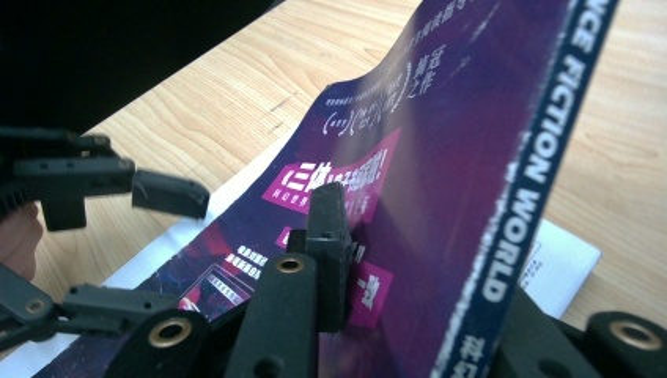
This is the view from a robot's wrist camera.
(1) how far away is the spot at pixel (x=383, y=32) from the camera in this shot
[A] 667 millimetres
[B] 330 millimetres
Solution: [B]
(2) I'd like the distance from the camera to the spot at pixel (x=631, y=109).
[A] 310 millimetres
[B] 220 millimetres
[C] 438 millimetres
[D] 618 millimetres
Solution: [B]
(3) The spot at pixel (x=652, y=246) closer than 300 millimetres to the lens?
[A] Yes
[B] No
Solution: [A]
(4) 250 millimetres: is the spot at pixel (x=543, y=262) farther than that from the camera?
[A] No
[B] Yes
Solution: [A]
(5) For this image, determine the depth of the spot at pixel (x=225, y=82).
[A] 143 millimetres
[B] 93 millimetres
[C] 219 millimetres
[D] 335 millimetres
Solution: [D]
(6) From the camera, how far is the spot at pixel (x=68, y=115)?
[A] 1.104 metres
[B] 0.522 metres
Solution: [A]
